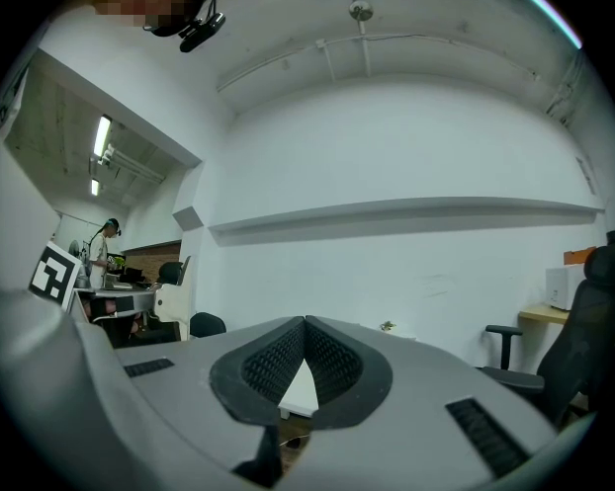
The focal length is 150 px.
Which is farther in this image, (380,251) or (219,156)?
(219,156)

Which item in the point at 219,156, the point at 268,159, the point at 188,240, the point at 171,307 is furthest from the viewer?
the point at 219,156

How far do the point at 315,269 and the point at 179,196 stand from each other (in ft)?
5.022

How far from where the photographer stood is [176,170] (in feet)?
6.702

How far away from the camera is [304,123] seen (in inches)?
42.28

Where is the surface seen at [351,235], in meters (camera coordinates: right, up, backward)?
(0.278, 0.062, -0.920)

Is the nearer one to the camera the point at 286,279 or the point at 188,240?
the point at 286,279

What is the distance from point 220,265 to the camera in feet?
4.071

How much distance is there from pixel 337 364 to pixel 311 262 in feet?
2.961

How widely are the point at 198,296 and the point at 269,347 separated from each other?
136.2 cm

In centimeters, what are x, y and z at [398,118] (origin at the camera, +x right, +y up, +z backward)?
(68.4, 94.3, -80.0)

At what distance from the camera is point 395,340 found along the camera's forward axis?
6.8 centimetres

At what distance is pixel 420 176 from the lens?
2.257ft

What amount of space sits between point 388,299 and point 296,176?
97.3 centimetres

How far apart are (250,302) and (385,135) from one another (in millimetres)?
1547

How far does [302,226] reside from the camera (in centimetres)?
104.4

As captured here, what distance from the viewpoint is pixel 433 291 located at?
0.693m

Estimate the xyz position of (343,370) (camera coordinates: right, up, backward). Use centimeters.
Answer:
(1.9, -6.6, -6.4)

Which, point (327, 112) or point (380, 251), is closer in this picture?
point (380, 251)

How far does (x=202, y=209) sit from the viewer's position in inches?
44.45

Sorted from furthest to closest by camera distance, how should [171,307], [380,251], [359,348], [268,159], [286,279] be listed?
[268,159], [286,279], [380,251], [171,307], [359,348]

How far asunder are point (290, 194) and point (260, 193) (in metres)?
0.255

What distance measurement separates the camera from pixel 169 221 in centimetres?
163.3
